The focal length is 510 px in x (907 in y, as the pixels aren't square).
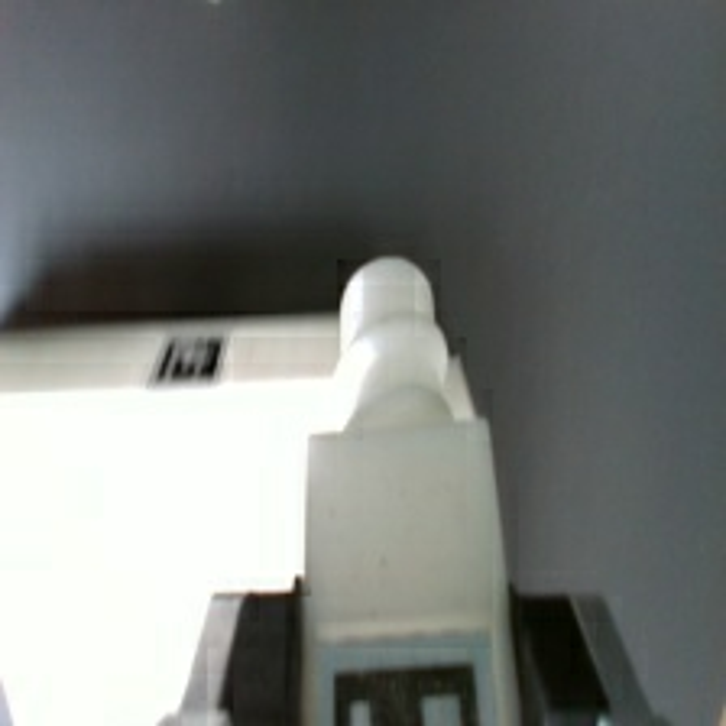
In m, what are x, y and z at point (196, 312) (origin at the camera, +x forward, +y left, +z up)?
(0.197, 0.066, 0.010)

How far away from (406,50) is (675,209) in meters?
0.111

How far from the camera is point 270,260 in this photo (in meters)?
0.194

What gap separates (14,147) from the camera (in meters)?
0.178

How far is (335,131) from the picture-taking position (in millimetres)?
183

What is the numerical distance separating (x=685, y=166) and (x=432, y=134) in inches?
3.81

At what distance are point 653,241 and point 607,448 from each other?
0.055 metres

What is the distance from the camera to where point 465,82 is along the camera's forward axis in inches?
7.12

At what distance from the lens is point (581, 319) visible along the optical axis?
8.20 inches

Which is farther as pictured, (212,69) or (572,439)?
(572,439)

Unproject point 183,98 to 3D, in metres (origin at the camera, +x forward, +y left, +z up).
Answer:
(0.177, 0.064, 0.050)

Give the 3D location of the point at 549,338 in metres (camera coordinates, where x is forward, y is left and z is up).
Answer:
(0.210, -0.074, 0.004)

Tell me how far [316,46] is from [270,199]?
3.5 centimetres

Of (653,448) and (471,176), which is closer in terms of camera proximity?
(471,176)

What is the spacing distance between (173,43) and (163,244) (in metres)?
0.041

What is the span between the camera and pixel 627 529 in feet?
0.781

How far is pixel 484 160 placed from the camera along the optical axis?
0.189m

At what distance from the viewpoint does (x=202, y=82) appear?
6.93 inches

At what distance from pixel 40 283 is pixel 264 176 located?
0.087m

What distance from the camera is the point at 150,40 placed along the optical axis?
0.563 ft

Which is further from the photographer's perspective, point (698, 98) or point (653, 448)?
point (653, 448)
